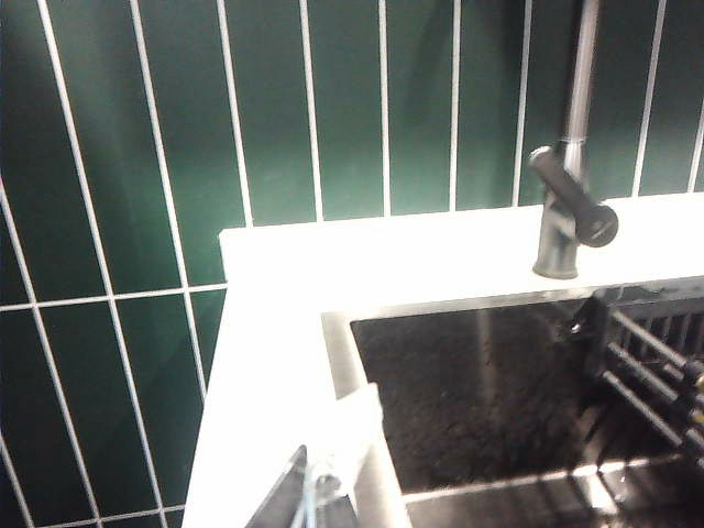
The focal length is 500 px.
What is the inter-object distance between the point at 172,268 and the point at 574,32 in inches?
18.11

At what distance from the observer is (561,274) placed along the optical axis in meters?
0.52

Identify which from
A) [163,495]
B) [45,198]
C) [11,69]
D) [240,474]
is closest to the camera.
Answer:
[240,474]

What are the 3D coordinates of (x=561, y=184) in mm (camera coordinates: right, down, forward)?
(173, -70, 432)

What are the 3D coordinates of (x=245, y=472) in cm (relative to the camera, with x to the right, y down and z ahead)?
(-6.5, 11.6, 28.2)

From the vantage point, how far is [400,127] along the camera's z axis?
0.53 meters

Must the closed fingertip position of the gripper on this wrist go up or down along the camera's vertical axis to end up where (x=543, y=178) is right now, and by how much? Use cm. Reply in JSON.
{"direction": "up", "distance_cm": 11.3}

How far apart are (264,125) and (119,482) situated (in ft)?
1.55

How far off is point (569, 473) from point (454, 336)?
221 mm

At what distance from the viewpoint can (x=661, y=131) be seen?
0.58 metres

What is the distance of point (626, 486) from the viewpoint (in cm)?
51.5

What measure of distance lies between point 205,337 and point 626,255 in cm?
49.9

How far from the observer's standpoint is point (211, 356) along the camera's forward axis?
0.59 m

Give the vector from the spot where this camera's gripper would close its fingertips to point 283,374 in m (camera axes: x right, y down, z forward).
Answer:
(-0.049, 0.044, 0.279)

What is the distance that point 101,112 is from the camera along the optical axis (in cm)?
47.7

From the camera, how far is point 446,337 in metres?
0.46

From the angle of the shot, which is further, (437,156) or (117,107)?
(437,156)

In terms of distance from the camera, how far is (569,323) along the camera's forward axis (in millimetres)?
475

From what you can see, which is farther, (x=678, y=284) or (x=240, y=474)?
(x=678, y=284)

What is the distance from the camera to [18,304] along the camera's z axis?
20.69 inches

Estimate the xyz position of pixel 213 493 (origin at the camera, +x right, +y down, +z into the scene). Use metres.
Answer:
(-0.079, 0.122, 0.269)

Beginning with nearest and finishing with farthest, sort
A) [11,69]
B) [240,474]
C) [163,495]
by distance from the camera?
1. [240,474]
2. [11,69]
3. [163,495]

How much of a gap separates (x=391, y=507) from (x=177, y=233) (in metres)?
0.38

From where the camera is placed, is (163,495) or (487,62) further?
(163,495)

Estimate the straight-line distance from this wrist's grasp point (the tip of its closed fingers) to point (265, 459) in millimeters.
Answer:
215

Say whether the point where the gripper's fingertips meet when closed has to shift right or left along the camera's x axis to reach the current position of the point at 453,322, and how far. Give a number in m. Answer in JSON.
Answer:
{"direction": "right", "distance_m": 0.094}

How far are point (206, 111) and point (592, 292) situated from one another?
1.357ft
